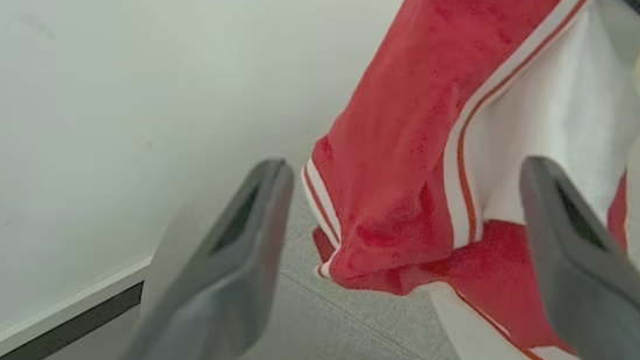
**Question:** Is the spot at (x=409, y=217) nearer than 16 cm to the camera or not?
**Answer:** no

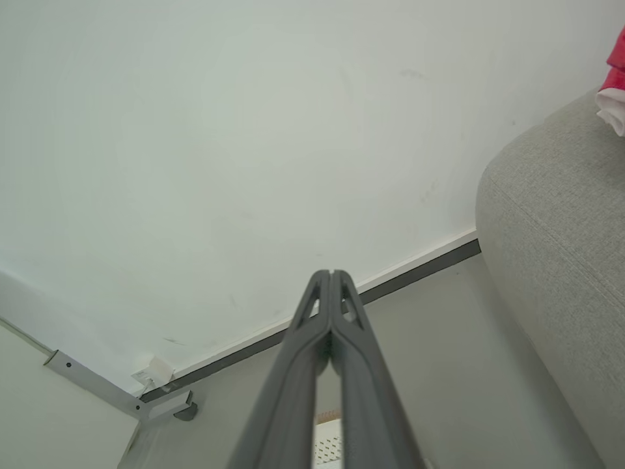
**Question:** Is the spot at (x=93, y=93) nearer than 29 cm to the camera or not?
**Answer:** no

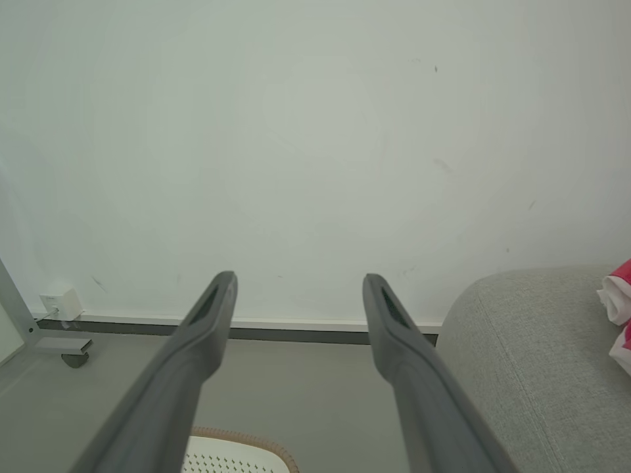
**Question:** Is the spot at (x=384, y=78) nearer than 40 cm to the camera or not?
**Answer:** no

